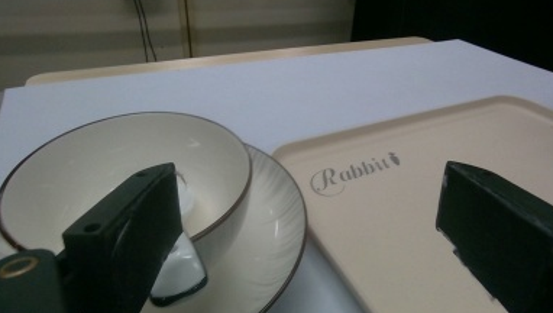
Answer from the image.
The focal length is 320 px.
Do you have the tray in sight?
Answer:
yes
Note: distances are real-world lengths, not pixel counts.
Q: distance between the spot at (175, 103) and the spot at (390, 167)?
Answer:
approx. 9.6 inches
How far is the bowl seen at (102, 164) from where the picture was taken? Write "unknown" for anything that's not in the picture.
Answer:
approx. 7.3 inches
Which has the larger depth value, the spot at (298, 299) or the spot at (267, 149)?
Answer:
the spot at (267, 149)
